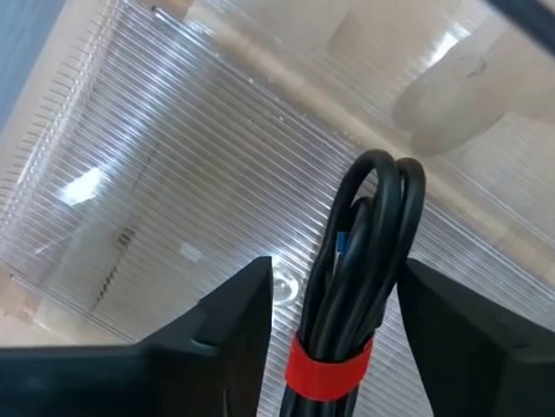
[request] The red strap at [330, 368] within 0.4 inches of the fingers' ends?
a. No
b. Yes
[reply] a.
